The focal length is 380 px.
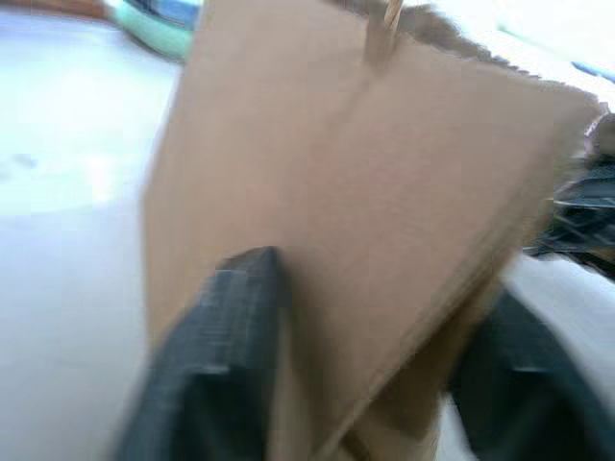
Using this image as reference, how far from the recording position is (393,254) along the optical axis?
0.227 feet

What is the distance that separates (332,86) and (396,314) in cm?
6.0

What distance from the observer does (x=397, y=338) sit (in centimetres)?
6.4

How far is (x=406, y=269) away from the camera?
2.61 inches

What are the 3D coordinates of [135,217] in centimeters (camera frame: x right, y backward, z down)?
(-9.8, -21.6, -0.7)

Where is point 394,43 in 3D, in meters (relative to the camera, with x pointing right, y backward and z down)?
(0.020, -0.085, -0.041)

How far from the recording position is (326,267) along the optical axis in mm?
83

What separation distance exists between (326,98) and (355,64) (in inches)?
0.42

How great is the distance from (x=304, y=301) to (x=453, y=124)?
4.8cm

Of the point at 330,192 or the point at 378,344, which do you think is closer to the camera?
the point at 378,344

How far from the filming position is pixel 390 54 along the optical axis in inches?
3.33

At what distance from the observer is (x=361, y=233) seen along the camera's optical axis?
7.7cm

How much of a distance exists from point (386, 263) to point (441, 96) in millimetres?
34

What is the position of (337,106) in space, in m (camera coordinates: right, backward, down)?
(0.007, -0.093, -0.030)

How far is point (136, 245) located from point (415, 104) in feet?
0.549

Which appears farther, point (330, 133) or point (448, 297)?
point (330, 133)

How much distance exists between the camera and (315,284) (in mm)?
84

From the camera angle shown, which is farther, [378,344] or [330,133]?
[330,133]

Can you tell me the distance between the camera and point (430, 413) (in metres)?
0.073

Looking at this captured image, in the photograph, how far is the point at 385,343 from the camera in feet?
0.216
